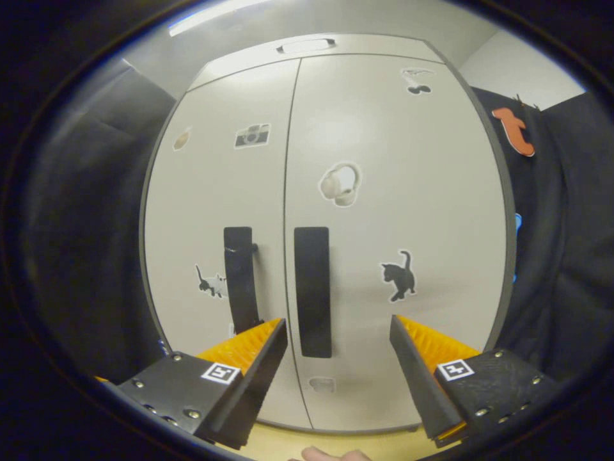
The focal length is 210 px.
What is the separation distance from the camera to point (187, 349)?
0.805 ft

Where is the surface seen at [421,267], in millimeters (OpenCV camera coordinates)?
(116, 43, 181)

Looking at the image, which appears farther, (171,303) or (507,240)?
(171,303)

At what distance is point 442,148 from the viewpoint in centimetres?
17.8

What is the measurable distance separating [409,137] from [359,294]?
0.672 feet

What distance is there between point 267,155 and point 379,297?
0.715ft

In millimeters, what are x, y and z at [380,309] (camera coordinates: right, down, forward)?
(74, 94, 189)

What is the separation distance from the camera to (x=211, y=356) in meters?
0.086

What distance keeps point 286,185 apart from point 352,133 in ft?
0.326

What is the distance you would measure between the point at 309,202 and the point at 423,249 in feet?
0.425

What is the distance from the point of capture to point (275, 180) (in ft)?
0.717

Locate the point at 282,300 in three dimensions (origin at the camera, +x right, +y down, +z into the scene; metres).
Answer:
(-0.029, 0.087, 0.213)

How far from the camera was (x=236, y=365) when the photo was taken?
0.080 meters

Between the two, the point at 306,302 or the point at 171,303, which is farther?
the point at 171,303

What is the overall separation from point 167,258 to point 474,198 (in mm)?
404

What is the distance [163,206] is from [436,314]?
39.0 centimetres

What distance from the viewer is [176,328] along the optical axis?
0.809 feet

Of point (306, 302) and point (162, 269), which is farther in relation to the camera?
point (162, 269)

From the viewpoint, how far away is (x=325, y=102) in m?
0.212

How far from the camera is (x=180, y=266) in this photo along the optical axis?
241mm

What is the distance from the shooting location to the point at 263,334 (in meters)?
0.122
